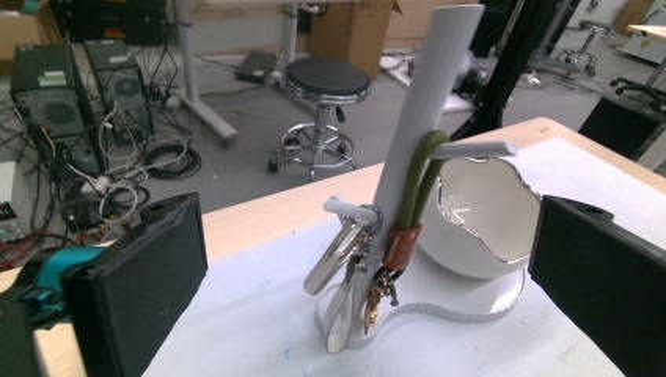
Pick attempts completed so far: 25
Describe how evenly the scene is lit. The scene is lit fairly evenly, with no harsh shadows across the table.
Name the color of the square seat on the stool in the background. The stool's seat is actually round, and it is black or dark grey.
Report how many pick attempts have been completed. 25 pick attempts have been completed.
The white post at (428,102) is how far from the camera? Answer in centimetres. Leave out the unit. 16.6
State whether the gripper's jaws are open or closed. The gripper's jaws are open, with a wide gap between them.
